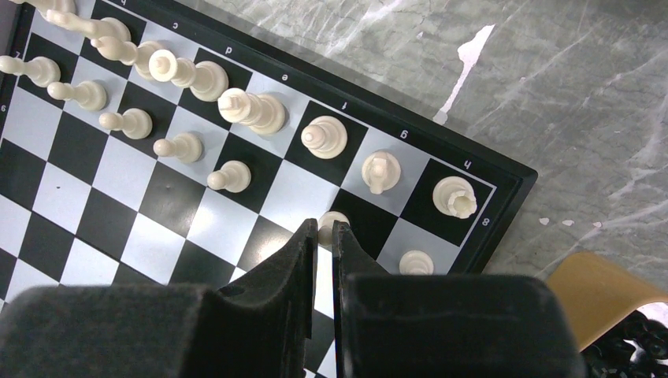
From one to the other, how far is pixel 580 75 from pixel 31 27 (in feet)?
0.932

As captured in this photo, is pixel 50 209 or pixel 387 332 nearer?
pixel 387 332

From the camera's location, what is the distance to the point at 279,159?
16.9 cm

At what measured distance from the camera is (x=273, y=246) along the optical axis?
0.175m

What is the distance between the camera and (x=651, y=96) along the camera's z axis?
15.4 cm

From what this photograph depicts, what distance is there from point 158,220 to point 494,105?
0.603 feet

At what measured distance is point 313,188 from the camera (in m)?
0.168

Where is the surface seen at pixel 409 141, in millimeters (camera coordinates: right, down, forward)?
(32, -21, 158)

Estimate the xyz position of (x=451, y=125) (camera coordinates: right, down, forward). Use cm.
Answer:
(5.6, -3.1, 17.0)

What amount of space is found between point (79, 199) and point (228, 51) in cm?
12.1

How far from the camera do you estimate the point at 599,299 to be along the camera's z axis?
0.132 meters

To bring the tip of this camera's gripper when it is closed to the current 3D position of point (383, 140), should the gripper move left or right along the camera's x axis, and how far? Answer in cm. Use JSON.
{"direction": "right", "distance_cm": 2.6}

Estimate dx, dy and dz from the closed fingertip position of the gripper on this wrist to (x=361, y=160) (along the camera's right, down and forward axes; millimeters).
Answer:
(16, -32, 14)

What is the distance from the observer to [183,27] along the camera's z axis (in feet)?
0.557

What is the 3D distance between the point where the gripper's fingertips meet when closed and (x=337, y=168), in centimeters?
3.2

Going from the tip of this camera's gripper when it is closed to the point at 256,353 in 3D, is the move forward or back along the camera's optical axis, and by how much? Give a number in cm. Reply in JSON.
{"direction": "back", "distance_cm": 9.8}

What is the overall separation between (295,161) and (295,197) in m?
0.018

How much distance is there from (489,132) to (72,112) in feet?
0.730

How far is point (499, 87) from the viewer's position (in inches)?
6.48

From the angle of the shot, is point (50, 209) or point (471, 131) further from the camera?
point (50, 209)

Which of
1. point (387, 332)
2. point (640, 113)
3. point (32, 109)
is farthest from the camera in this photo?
point (32, 109)

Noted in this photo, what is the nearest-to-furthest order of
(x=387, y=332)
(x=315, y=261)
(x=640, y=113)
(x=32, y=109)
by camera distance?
(x=387, y=332) → (x=315, y=261) → (x=640, y=113) → (x=32, y=109)

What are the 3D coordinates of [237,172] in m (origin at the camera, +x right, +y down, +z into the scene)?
(-0.050, -0.007, 0.167)

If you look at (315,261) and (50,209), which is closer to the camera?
(315,261)

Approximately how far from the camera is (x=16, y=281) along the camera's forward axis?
20.6 centimetres

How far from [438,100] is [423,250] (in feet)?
0.243

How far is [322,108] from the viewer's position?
0.163m
